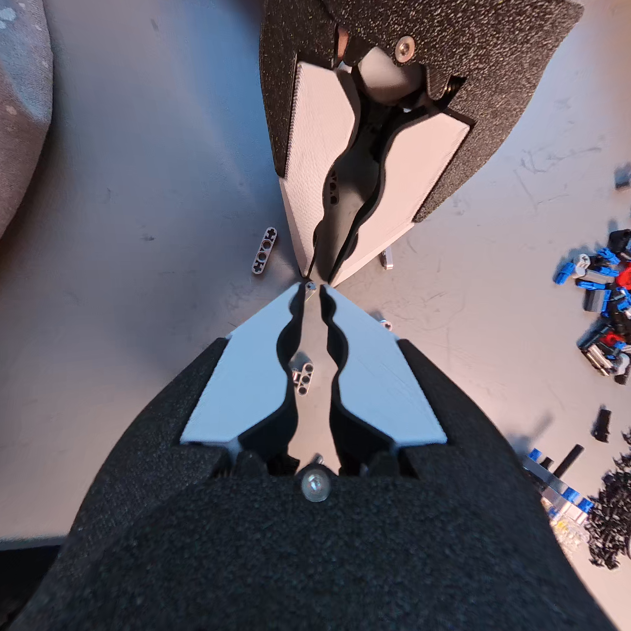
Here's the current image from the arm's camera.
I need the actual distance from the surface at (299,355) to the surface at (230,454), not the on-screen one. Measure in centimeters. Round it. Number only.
12

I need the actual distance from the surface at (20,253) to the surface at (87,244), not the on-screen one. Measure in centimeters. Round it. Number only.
4

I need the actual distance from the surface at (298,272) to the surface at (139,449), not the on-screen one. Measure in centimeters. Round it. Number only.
13

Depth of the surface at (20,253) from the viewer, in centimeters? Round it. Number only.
16

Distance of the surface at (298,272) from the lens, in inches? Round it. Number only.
7

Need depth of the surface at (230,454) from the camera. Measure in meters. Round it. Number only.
0.06

